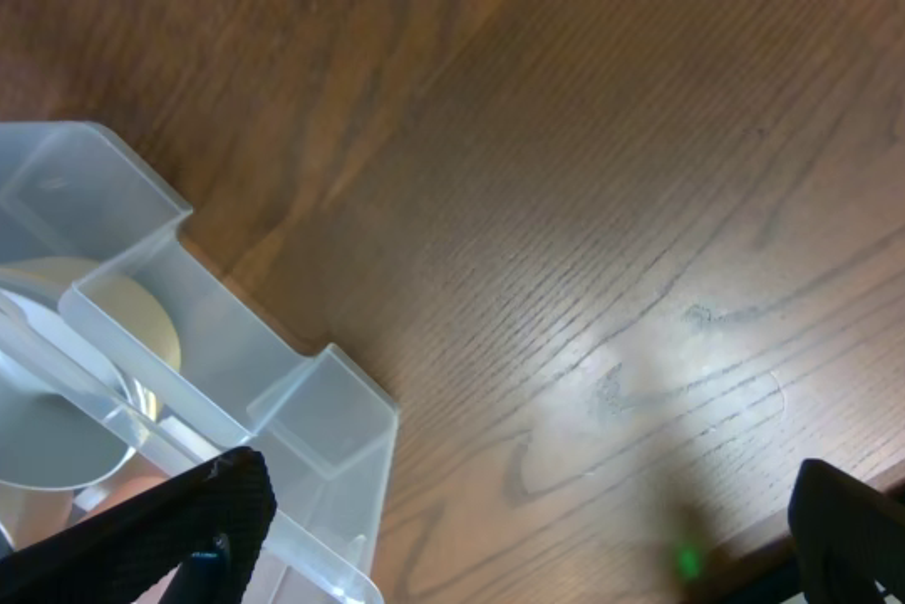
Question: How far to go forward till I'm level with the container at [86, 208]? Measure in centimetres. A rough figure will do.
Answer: Ignoring sideways offset, the container at [86, 208] is ahead of the fingertips along the gripper's pointing direction by 21 cm.

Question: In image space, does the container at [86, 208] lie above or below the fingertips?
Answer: In the shot, the container at [86, 208] is above the fingertips.

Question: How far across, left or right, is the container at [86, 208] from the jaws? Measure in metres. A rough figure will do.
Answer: Taken left-right from the claw, the container at [86, 208] is located 0.24 m to the left.

